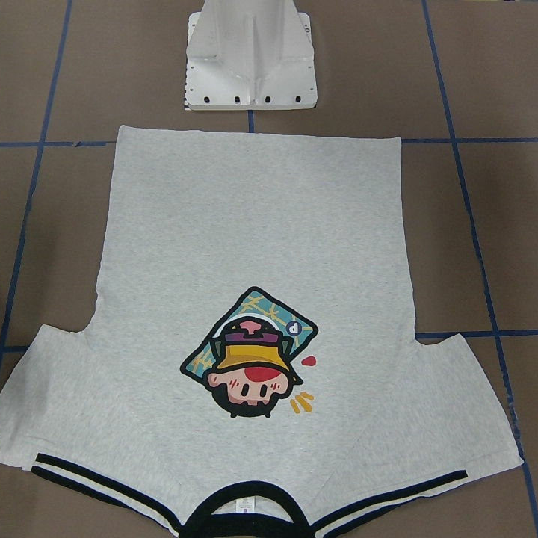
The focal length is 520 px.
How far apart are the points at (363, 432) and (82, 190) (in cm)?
64.2
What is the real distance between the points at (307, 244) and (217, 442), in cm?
36.3
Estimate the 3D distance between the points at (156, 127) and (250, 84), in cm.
20.4
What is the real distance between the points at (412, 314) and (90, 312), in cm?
53.0
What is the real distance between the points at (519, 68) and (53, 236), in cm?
101.2
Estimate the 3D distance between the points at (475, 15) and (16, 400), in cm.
121.7
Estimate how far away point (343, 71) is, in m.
1.08
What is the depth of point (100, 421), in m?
0.77
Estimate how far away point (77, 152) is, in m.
0.97
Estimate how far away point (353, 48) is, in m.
1.12
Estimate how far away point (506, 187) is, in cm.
98.4
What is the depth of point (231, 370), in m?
0.81
